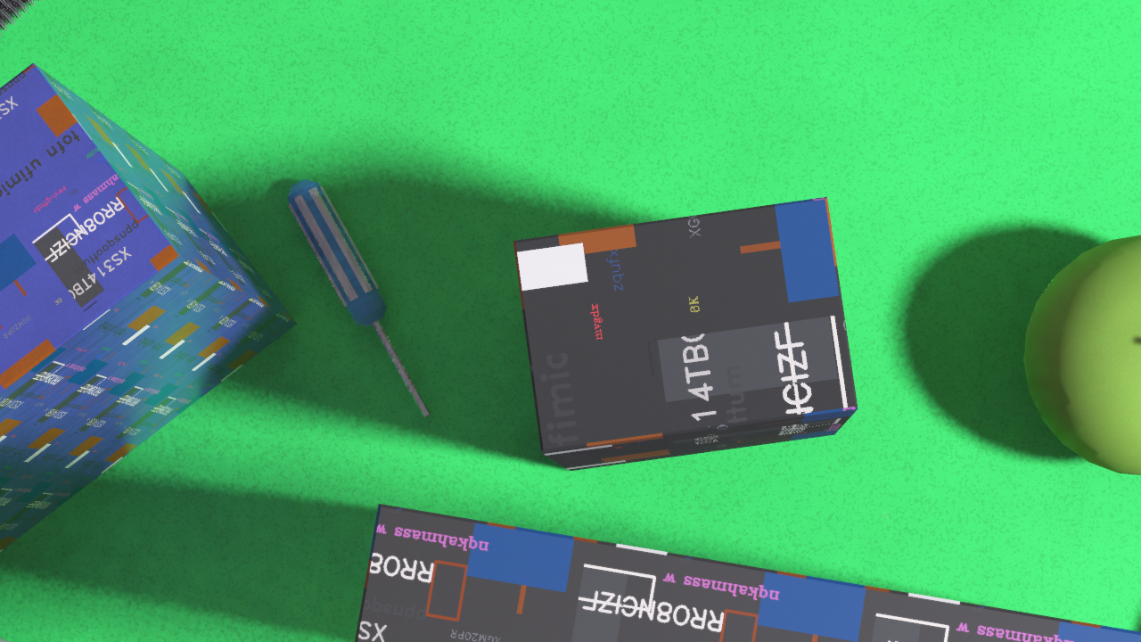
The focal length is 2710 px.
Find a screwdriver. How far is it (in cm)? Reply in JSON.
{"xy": [345, 268], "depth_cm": 96.9}
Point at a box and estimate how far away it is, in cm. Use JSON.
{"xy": [686, 334], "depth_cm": 81.0}
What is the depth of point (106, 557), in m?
0.977
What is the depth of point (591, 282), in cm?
81.3
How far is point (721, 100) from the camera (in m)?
0.980
